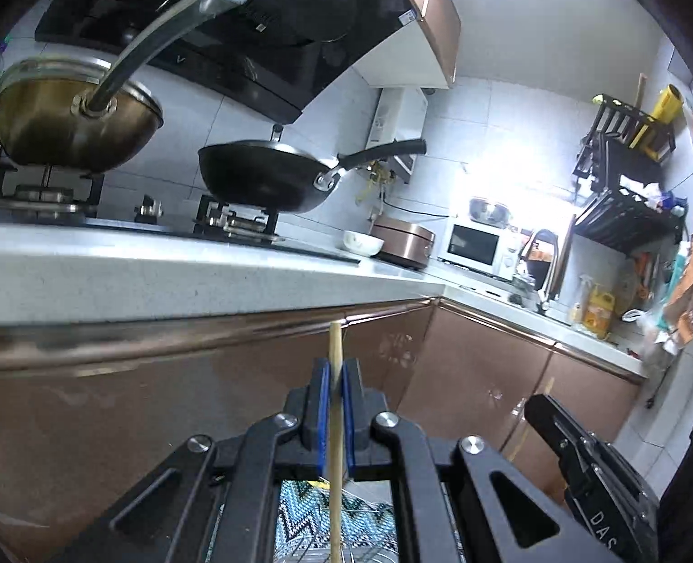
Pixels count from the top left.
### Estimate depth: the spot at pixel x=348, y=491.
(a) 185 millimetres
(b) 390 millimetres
(b)

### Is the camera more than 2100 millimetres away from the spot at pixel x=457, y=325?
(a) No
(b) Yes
(a)

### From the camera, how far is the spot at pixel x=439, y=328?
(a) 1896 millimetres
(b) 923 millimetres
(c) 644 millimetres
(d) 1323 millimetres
(b)

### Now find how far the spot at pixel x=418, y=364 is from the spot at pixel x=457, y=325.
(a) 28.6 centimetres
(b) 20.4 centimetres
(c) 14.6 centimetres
(b)

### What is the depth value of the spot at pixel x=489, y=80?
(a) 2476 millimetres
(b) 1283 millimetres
(b)

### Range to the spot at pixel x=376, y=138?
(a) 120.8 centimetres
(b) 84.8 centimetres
(a)

